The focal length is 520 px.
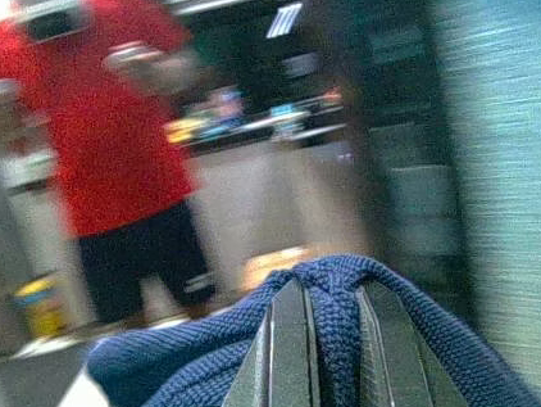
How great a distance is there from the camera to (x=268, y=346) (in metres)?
0.08

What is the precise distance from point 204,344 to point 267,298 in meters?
0.02

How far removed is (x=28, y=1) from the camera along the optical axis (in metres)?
1.04

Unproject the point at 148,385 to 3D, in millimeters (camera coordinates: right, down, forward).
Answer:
(-28, 41, 116)

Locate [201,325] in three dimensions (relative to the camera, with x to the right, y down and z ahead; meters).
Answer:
(-0.015, 0.027, 0.114)

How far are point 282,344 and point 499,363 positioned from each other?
0.166ft

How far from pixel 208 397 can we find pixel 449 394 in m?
0.04

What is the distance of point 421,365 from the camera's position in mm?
78

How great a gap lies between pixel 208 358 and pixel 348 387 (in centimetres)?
3.1

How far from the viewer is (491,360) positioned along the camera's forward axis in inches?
4.04

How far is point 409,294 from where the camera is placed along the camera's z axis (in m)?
0.10

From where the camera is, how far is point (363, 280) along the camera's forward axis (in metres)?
0.10

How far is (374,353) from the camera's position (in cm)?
8.0

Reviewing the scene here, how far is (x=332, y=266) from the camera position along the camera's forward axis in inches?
4.28

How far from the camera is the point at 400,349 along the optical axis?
0.08 metres

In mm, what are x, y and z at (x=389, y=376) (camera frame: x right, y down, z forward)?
(17, 25, 75)
